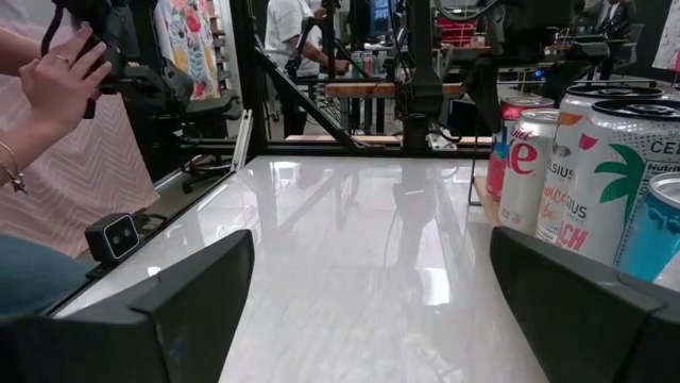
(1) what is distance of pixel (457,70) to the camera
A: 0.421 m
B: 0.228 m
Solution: A: 0.421 m
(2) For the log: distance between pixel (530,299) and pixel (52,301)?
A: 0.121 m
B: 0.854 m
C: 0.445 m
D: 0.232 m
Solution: C: 0.445 m
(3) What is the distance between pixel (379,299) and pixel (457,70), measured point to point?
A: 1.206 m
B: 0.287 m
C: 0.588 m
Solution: B: 0.287 m
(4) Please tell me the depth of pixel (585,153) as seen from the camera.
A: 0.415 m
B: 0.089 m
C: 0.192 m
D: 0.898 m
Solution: C: 0.192 m
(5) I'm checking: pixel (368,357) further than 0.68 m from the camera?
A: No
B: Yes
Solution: A: No
